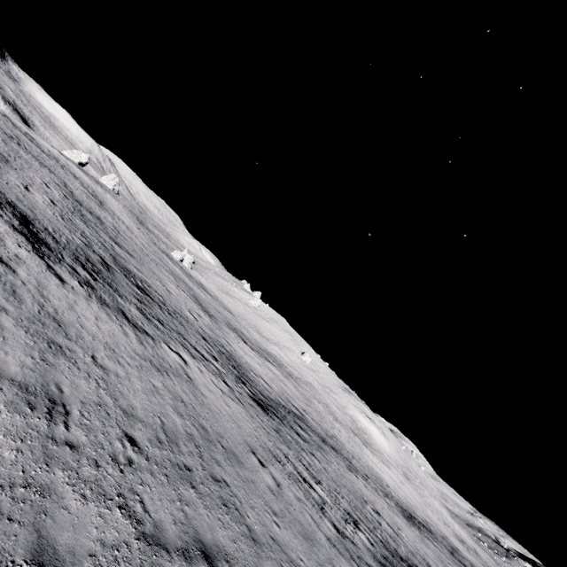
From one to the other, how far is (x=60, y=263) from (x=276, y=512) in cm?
1637

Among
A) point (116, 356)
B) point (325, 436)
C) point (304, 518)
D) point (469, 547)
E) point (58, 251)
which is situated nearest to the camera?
point (116, 356)

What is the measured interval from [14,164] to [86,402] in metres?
28.3

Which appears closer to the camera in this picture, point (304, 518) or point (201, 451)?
point (201, 451)

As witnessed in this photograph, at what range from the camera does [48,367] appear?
8445 millimetres

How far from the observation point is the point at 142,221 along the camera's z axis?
75750 millimetres

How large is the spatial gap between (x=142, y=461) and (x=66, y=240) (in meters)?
17.6

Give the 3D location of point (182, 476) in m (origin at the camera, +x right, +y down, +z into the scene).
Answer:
(-3.25, 6.23, 9.16)

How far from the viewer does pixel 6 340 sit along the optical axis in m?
8.02

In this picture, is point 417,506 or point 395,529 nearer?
point 395,529

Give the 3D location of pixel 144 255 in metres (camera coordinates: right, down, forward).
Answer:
(-20.19, -4.06, 41.28)

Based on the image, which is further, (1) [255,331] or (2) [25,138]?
(1) [255,331]

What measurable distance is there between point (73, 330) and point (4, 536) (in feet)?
25.8

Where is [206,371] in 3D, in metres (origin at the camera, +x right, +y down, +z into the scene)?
(-5.42, 6.24, 20.06)

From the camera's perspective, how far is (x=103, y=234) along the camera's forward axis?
31.1 meters

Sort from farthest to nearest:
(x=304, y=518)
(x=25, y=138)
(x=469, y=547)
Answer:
(x=469, y=547) → (x=25, y=138) → (x=304, y=518)

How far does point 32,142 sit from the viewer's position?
43.4m

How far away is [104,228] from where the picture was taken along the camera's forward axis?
34406mm

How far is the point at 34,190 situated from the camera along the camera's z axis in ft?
77.9

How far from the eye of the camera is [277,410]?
27453 mm

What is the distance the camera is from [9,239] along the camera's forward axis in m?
13.1

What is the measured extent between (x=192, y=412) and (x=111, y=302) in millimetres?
8297

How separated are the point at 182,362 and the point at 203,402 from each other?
353cm
